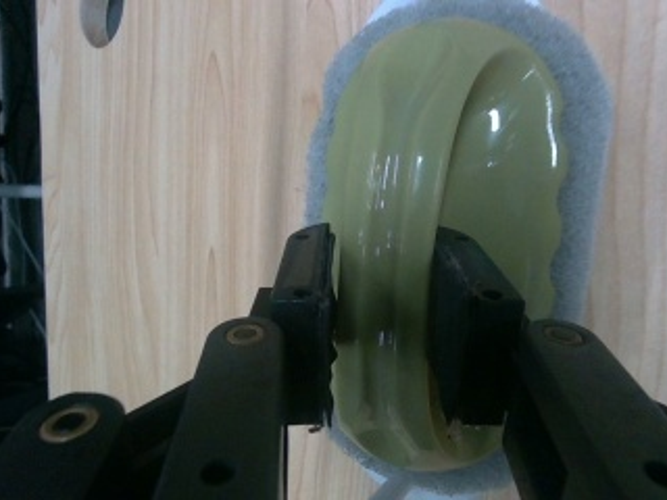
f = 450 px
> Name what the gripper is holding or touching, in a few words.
green handle of a scrub brush
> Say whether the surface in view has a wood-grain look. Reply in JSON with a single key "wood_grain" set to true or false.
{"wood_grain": true}
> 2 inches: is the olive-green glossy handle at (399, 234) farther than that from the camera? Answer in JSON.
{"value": true}
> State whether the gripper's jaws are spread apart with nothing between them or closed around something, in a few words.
closed around something
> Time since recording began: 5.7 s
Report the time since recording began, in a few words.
5.7 s
